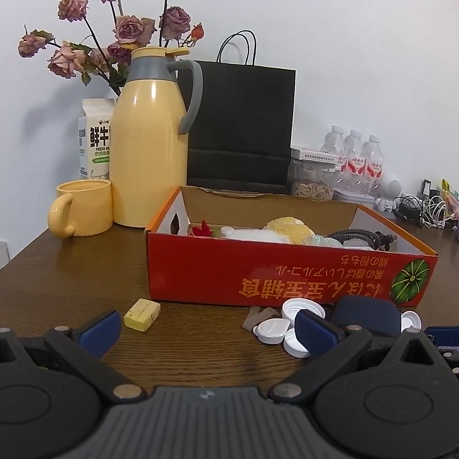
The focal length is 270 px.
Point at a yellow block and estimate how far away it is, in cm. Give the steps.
Pixel: (141, 315)
Endpoints: (131, 306), (153, 323)
Size in the image = √((153 - 131)² + (323 - 306)²) = 28 px
Real size ≈ 2.5 cm
Depth = focal length · real size / size in the image = 270 · 2.5 / 28 = 24.1 cm
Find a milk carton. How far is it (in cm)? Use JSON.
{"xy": [95, 139], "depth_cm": 46.5}
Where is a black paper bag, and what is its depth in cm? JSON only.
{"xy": [241, 124], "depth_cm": 53.8}
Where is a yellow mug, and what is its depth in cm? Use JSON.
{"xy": [82, 209], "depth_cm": 39.0}
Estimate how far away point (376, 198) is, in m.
0.686
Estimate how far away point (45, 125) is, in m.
0.598
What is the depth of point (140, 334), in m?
0.221
